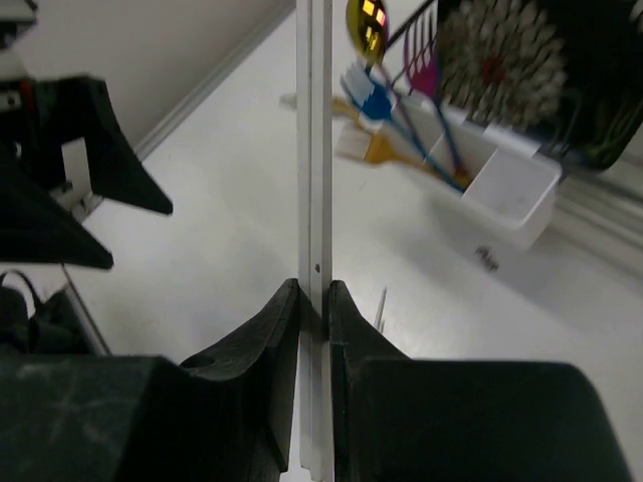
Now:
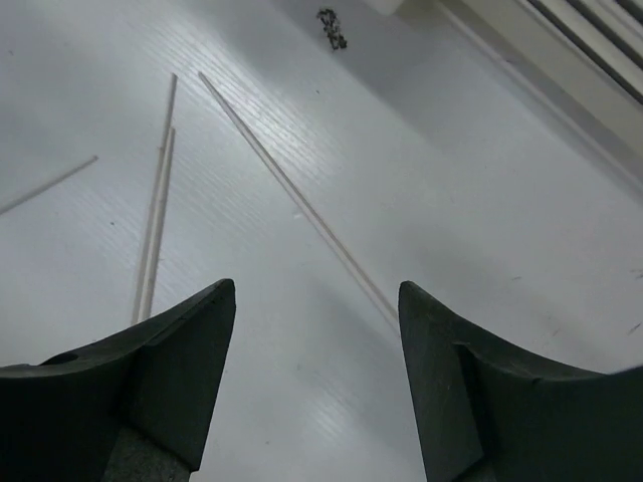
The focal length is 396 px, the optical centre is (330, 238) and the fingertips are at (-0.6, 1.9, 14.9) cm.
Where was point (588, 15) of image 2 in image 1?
out of view
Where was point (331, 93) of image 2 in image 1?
[489, 298]
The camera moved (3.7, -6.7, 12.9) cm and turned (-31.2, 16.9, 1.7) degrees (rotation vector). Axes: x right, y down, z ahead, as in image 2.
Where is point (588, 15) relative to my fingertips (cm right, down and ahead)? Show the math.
Same point in image 1: out of view, so can't triangulate
Depth ≈ 19.9 cm
Right of the camera ≈ 13.2 cm
Down from the camera ≈ -11.4 cm
From the fingertips = (right, down, depth) - fingertips = (13.2, -11.4, 19.9) - (-0.6, 1.9, 14.9) = (13.8, -13.3, 5.0) cm
Would closing now pinch that exact spot? no
